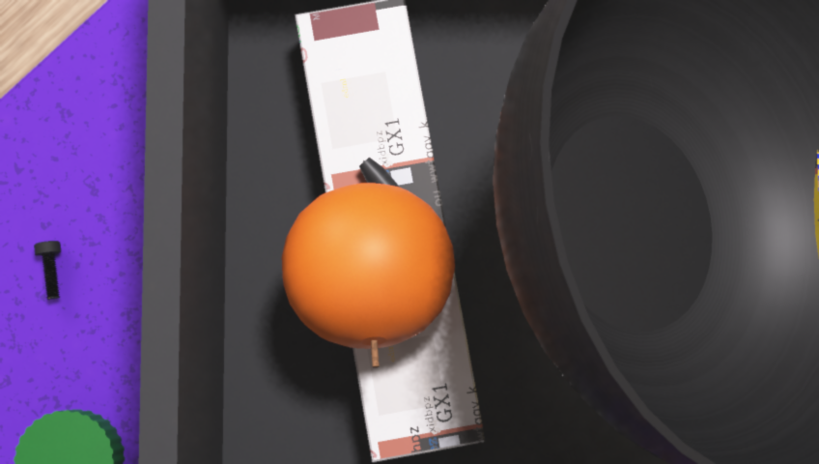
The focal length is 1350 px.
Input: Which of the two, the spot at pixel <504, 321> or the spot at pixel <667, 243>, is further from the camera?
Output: spot at pixel <504, 321>
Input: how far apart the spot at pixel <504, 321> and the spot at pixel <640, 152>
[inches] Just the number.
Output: 4.9
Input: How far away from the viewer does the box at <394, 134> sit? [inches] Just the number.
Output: 22.0
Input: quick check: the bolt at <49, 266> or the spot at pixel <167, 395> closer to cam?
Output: spot at pixel <167, 395>
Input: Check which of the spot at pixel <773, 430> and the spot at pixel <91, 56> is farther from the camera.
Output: spot at pixel <91, 56>
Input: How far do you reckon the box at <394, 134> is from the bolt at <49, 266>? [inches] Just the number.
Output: 6.4
